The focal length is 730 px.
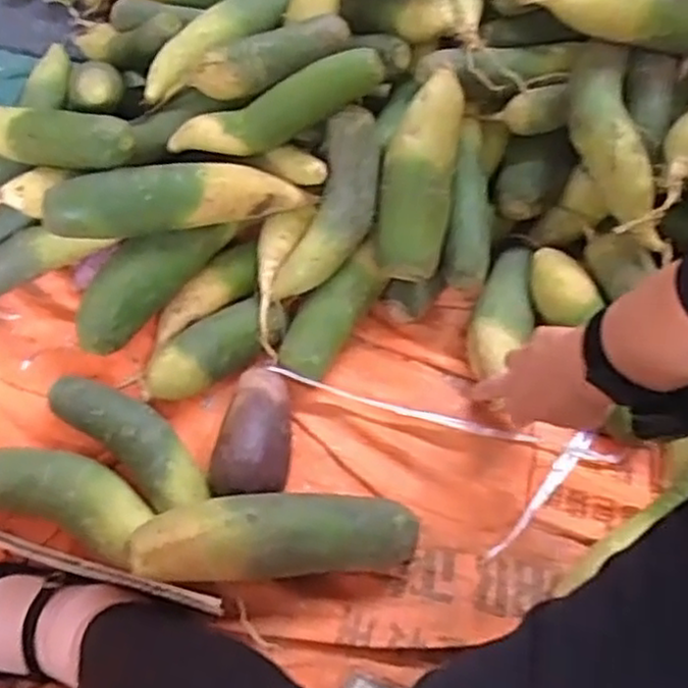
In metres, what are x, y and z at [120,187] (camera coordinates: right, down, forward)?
(-0.216, -0.153, 0.662)

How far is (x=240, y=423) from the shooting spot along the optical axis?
0.661 meters

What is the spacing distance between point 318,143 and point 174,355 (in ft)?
0.937

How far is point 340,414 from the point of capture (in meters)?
0.742

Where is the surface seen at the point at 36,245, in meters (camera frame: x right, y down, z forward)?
(-0.322, -0.104, 0.706)

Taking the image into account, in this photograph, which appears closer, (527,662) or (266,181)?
(527,662)

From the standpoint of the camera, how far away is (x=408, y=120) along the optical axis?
70.6cm

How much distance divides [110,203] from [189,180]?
7.9 cm

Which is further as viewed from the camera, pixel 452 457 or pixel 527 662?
pixel 452 457

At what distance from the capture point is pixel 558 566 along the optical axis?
70.1 centimetres

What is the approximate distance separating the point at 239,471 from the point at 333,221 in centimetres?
25.7

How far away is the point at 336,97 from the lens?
2.269 ft

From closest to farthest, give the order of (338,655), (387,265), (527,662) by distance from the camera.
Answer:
1. (527,662)
2. (338,655)
3. (387,265)

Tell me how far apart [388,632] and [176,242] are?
1.298 feet

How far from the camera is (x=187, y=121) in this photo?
0.702 meters

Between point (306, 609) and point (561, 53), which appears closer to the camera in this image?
point (306, 609)

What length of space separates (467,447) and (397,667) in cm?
20.3

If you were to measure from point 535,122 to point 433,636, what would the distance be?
1.613ft

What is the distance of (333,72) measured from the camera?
0.670 meters

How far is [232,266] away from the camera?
758 mm

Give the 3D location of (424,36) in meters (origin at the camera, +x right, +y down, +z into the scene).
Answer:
(0.082, -0.328, 0.766)

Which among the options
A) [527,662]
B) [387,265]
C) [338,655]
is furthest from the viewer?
[387,265]

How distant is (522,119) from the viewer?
30.17 inches
